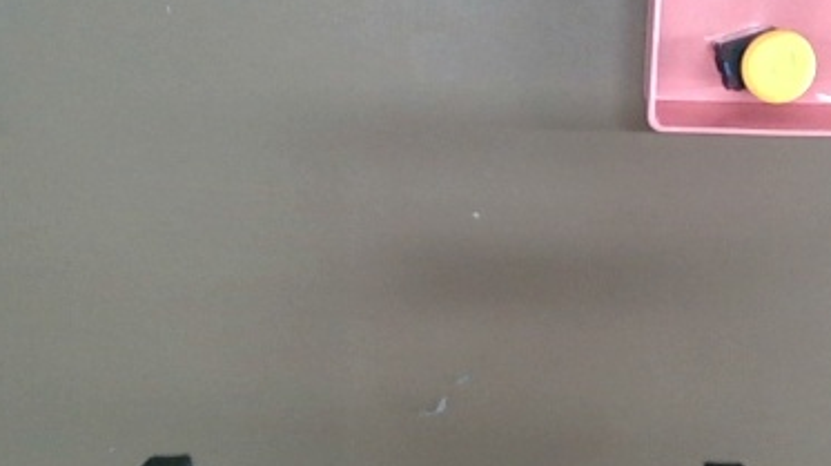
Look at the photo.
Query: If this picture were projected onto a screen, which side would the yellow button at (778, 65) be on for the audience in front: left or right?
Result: right
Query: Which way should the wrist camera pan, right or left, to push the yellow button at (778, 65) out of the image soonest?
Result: left
